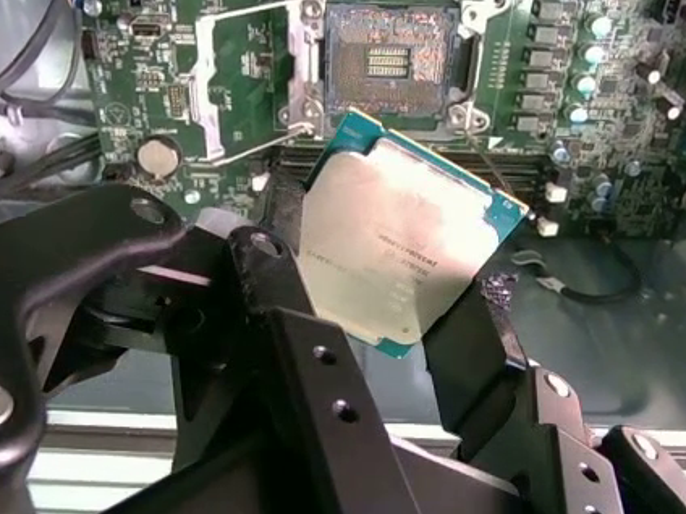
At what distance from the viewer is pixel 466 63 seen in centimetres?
30.2

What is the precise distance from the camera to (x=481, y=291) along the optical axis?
14.4cm

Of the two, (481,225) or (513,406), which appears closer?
(513,406)

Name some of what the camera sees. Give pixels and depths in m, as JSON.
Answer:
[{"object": "cpu cover", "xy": [243, 65], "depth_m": 0.305}]

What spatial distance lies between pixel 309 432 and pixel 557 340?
0.237m

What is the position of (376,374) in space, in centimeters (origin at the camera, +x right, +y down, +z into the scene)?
(1.3, 4.8, 25.9)

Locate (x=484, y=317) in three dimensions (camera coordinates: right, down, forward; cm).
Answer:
(3.0, 1.3, 13.8)

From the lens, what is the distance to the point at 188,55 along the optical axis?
0.996 feet

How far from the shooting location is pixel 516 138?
323mm

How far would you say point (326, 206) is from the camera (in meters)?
0.138

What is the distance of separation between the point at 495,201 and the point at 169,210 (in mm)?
71

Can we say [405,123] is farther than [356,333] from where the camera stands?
Yes

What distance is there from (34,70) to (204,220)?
0.251 meters

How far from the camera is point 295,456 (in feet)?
0.236

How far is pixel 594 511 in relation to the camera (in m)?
0.085

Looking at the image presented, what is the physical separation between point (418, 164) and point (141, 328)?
6.5 centimetres

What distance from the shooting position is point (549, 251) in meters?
0.345

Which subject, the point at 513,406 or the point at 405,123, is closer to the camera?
the point at 513,406
